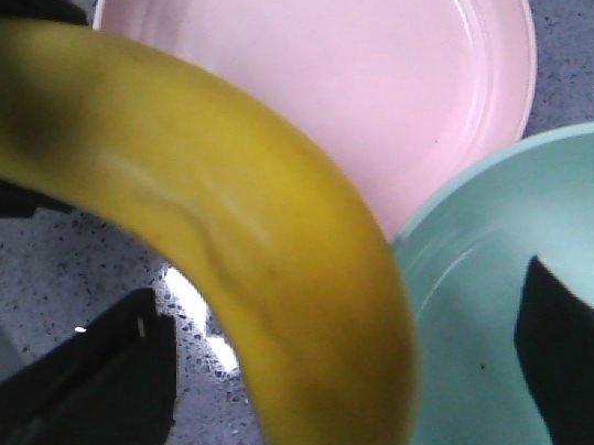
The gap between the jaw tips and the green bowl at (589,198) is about 0.143 m.
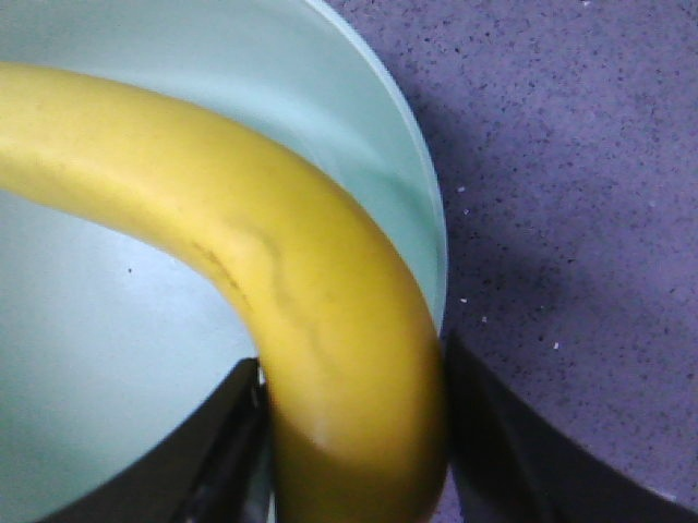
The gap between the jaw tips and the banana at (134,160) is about 0.066 m.
